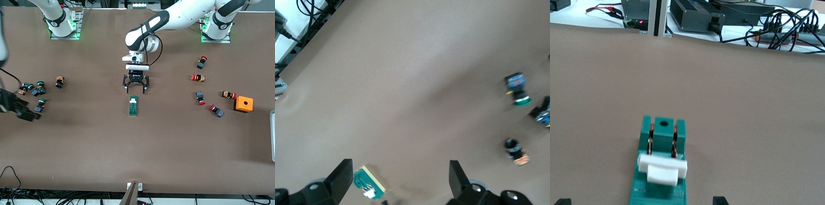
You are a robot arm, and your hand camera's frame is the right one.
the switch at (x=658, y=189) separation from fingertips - 16 millimeters.
